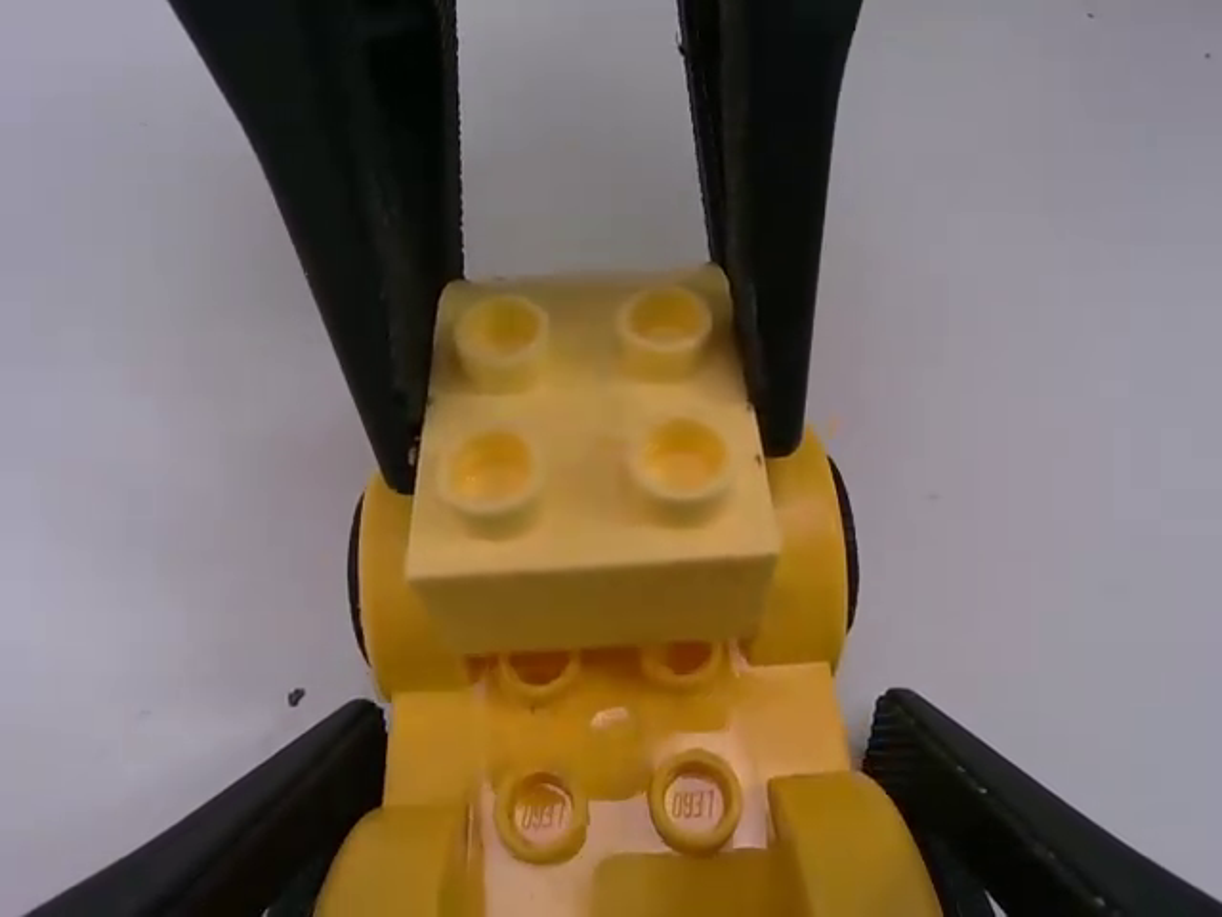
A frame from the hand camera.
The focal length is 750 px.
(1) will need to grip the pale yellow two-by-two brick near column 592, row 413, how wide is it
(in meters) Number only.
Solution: 0.032
